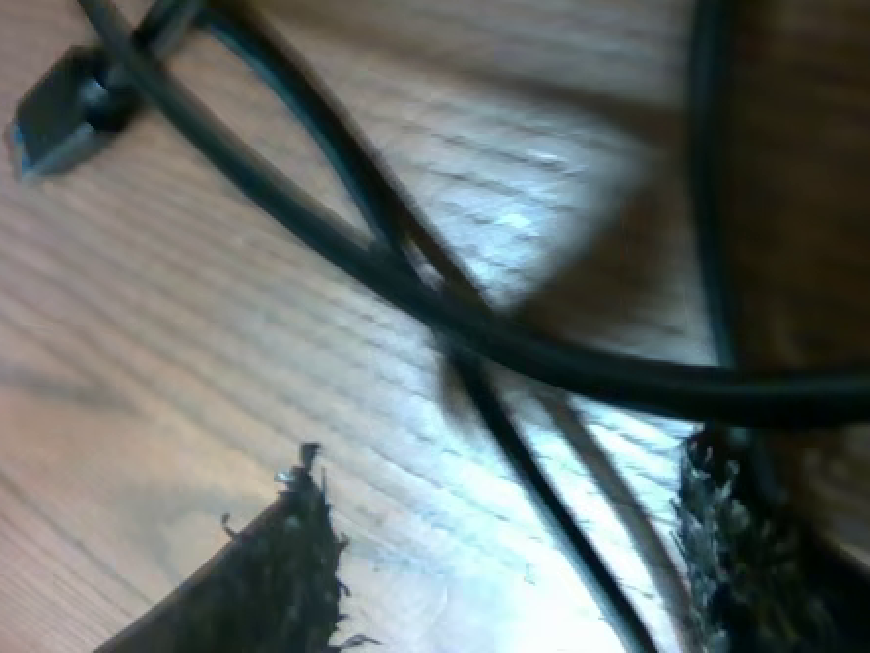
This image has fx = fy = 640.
Lining the jaws up with the small plug requires a translation of 0.074 m left and 0.054 m up.
The gripper's remaining advance to be level with the small plug is 0.045 m.
